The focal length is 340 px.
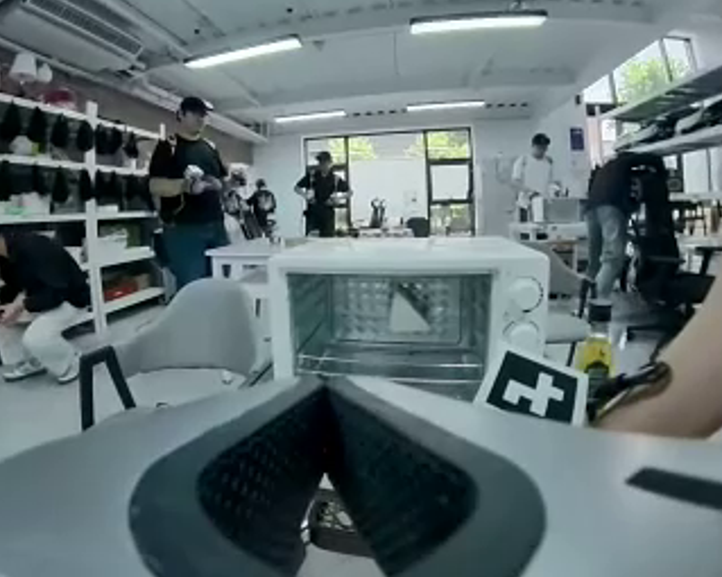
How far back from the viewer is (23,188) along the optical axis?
1705 mm

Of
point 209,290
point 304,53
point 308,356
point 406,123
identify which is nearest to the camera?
point 308,356

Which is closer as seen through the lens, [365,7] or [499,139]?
[365,7]

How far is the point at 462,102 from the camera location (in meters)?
4.272

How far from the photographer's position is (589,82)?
3.905m

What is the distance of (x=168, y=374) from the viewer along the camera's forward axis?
2.081 meters

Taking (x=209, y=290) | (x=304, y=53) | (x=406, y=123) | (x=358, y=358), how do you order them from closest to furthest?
(x=358, y=358)
(x=209, y=290)
(x=304, y=53)
(x=406, y=123)

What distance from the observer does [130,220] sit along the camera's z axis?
9.892 ft

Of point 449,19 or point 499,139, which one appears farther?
point 499,139

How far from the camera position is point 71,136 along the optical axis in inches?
79.23

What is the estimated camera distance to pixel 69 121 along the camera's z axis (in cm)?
192.2

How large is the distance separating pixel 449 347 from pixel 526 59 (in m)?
4.656

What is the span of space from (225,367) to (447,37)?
3873 millimetres

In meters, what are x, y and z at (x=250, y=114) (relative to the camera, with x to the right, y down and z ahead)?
(-1.580, -2.469, 4.279)

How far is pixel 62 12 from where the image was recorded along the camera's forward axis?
1.446 meters

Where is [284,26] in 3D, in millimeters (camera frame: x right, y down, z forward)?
(-712, -2542, 2633)

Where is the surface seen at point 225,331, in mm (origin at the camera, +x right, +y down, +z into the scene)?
(-399, 139, 986)

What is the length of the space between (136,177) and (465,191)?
4255mm

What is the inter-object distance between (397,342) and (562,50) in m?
4.611

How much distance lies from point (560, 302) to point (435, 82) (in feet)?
10.271

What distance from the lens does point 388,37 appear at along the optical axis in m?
3.029

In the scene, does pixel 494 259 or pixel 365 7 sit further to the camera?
pixel 365 7

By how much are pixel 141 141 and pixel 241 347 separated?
10.602 feet
